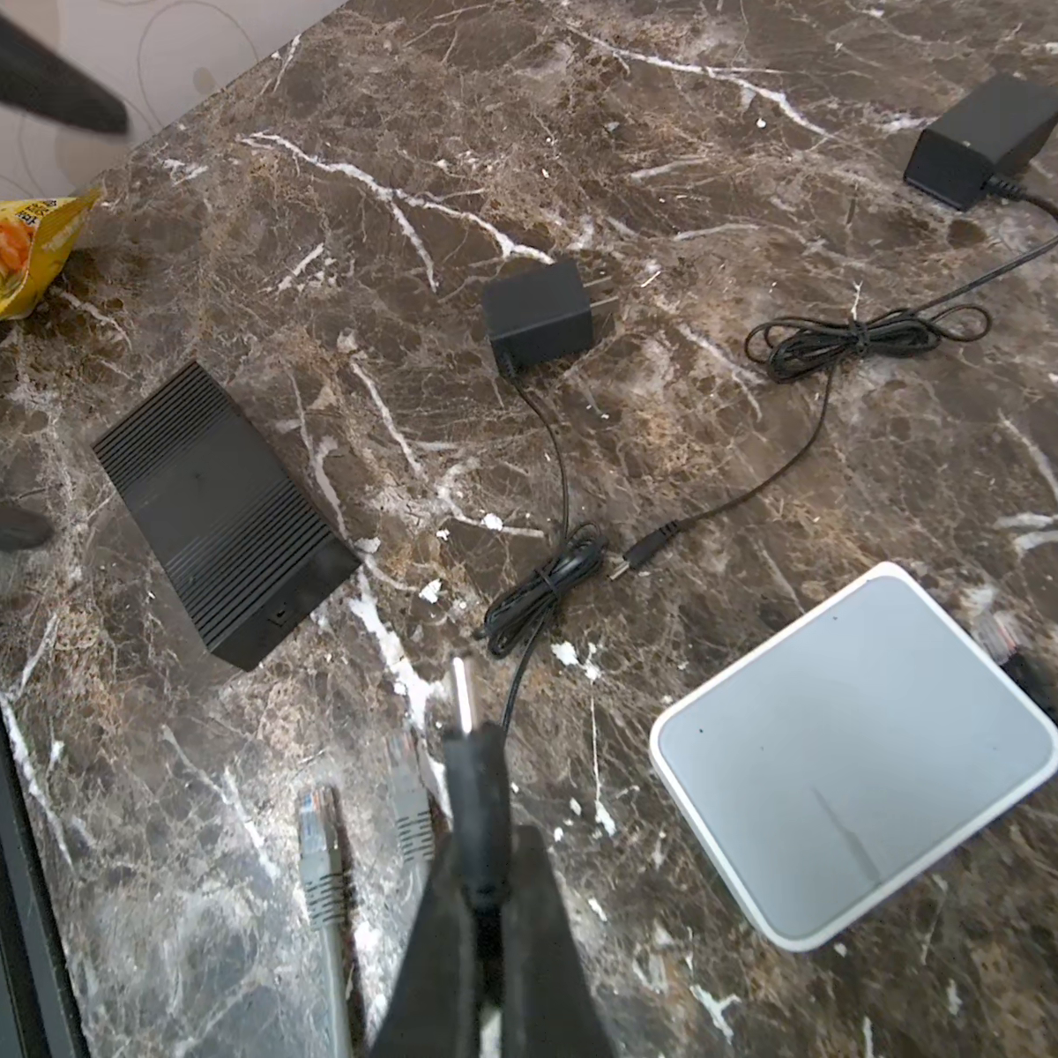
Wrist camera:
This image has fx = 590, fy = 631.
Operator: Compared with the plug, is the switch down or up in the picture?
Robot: up
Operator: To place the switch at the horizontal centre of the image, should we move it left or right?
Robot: right
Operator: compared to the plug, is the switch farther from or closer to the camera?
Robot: farther
